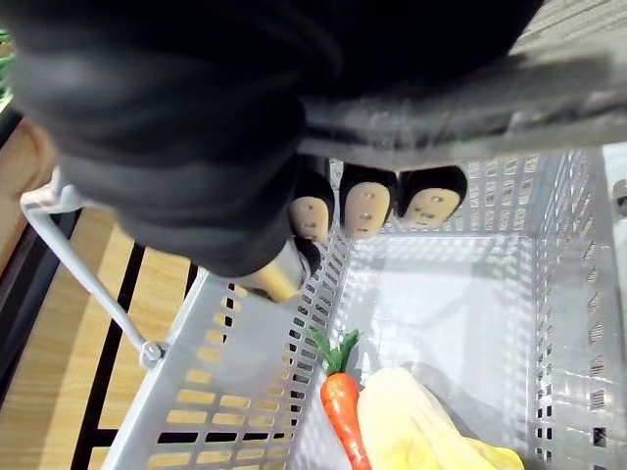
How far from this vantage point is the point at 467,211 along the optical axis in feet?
1.000

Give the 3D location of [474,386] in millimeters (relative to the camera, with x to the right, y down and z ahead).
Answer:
(152, 125, 265)

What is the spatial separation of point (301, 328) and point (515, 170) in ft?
0.781

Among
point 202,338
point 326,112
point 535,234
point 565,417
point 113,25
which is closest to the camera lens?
point 113,25

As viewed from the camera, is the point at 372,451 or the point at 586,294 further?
the point at 372,451

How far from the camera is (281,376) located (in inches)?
10.69

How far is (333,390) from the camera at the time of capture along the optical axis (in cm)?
27.6

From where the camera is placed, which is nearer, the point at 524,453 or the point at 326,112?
the point at 326,112

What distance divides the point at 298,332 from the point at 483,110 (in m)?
0.267

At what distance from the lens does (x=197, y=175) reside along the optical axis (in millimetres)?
55

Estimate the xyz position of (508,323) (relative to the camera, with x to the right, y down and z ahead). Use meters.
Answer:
(0.187, 0.071, 0.272)

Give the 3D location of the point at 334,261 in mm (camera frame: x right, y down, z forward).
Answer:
(34, 18, 351)

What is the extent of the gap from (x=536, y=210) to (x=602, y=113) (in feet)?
0.914

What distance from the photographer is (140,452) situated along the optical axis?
15.9 cm

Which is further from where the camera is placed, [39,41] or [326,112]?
[326,112]

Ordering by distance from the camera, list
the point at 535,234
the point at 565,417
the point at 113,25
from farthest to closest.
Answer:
1. the point at 535,234
2. the point at 565,417
3. the point at 113,25

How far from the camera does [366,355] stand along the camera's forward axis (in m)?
0.314

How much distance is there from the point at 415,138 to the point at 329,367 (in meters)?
0.285

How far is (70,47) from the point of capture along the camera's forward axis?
39 millimetres

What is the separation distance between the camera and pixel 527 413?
24.1 cm

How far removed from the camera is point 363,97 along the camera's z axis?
6.1 centimetres

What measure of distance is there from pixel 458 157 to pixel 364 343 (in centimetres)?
28.6

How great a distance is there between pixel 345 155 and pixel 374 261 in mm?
306
